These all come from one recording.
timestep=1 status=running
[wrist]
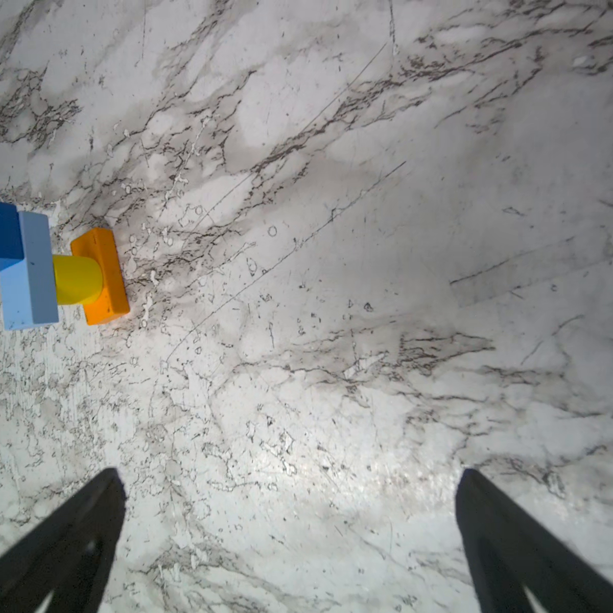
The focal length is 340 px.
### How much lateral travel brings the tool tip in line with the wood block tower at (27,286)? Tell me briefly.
Roughly 5.6 inches to the left.

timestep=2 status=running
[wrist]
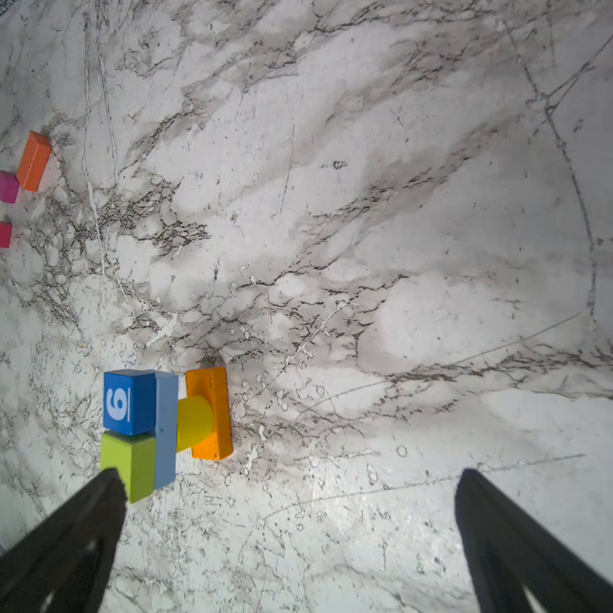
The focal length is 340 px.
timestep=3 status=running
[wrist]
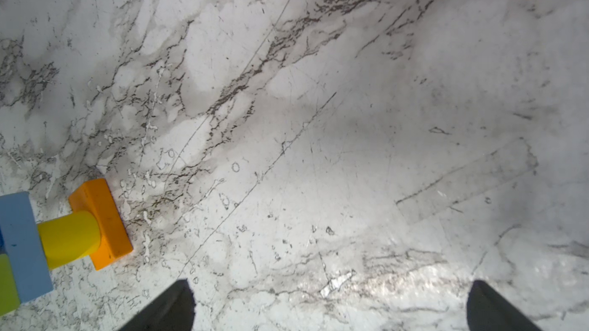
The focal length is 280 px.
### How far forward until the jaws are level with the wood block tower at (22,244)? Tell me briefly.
2.5 inches forward.

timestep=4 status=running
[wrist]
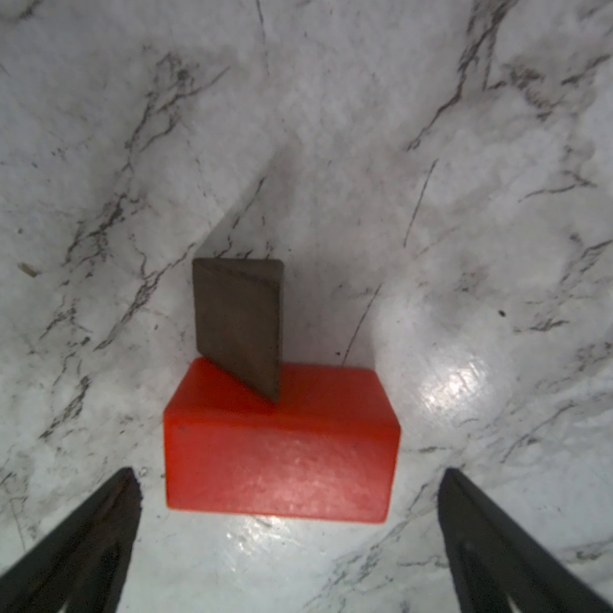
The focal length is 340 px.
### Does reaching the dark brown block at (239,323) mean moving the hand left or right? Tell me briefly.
I'd say left.

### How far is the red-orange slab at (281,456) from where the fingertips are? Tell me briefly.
Something like 0.5 inches.

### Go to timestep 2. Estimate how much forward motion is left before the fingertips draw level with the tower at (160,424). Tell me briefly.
That'd be 3.3 inches.

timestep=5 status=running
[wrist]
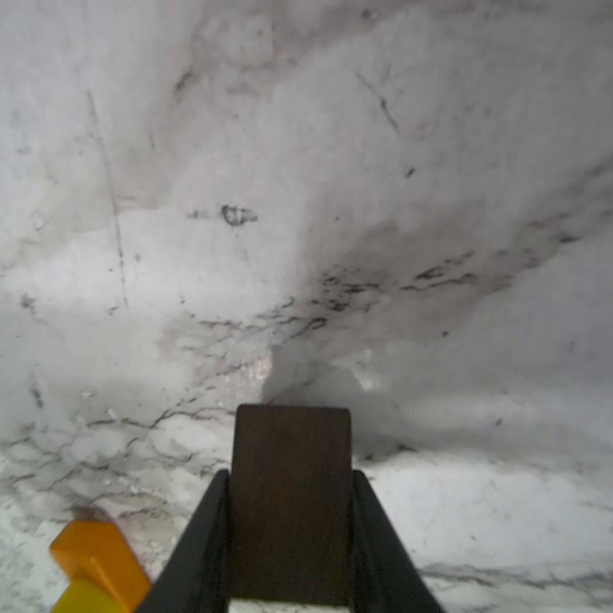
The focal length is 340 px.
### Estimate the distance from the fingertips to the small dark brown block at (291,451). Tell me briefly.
Something like 0.7 inches.

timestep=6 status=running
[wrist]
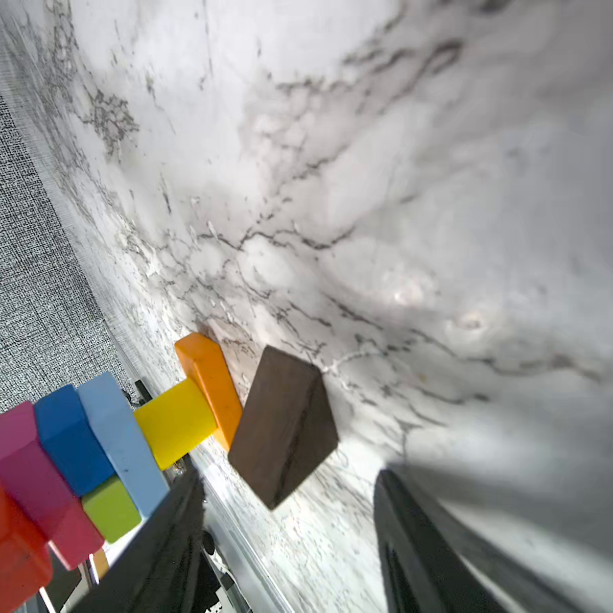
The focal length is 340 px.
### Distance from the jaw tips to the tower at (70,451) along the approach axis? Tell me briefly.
1.2 inches more.

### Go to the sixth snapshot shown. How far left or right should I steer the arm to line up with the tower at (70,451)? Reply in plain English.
3.2 inches to the left to line up with the tower at (70,451).

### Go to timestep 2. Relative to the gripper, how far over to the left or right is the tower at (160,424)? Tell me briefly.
About 2.9 inches to the left, I think.

